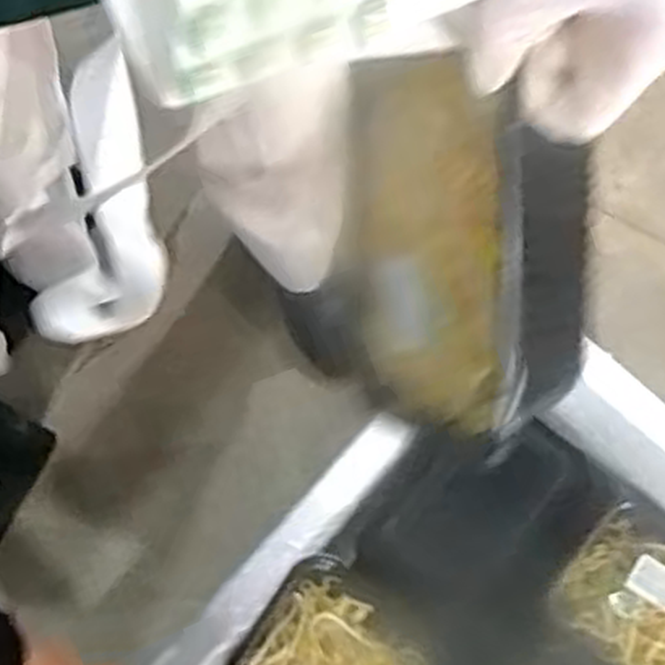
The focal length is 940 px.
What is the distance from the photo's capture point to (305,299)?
1159 millimetres

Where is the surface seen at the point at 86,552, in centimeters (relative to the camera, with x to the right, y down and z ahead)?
(-28.1, 25.2, 106.6)

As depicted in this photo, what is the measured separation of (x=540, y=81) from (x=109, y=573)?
0.86m

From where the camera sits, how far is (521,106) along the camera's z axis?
353mm

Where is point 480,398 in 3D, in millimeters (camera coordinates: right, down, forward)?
(63, 28, 395)

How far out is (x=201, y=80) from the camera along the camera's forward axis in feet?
0.96

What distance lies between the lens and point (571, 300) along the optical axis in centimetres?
41.0

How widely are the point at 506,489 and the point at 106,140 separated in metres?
0.42

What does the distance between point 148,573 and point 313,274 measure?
384 mm

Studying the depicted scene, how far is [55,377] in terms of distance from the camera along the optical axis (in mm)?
1147

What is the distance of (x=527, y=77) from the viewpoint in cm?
35.1

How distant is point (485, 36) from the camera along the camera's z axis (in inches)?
13.28

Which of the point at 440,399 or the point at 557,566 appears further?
the point at 557,566

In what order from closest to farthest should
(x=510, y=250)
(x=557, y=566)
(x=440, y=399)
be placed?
(x=510, y=250), (x=440, y=399), (x=557, y=566)

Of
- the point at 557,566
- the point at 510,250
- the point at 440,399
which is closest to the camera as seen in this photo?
the point at 510,250

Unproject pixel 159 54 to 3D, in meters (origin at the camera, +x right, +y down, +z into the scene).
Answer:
(-0.055, -0.088, 0.308)

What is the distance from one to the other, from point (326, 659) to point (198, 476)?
60.1cm

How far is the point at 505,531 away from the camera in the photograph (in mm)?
765

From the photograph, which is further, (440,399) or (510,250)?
(440,399)

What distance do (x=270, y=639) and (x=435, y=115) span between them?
303mm

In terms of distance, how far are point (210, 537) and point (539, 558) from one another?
44.4cm

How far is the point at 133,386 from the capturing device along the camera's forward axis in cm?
115.4
